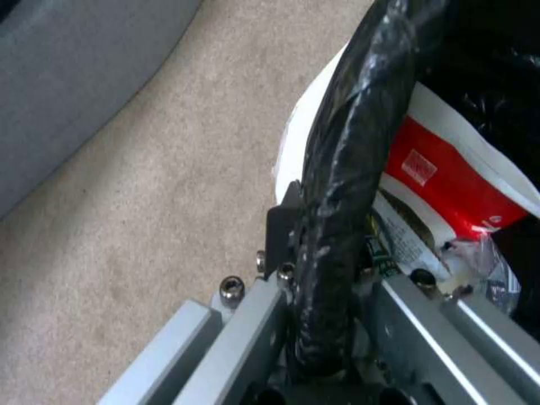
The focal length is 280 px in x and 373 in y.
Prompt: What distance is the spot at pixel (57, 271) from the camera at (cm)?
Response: 42.5

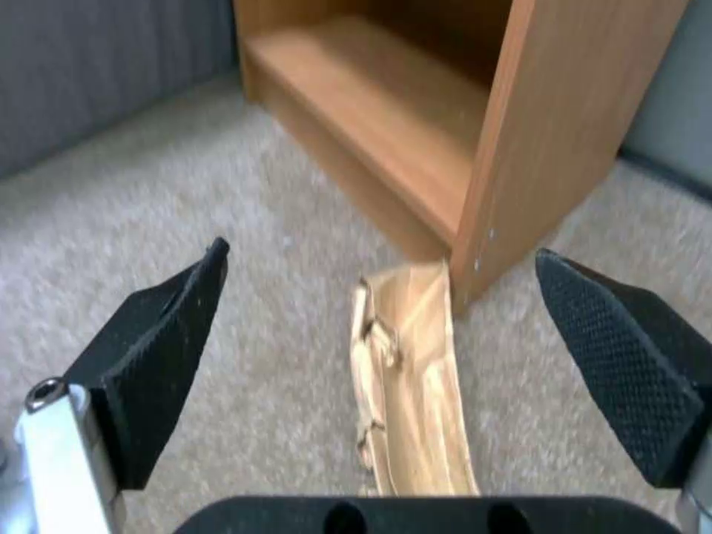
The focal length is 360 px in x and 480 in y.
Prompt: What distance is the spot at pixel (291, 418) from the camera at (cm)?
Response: 26.6

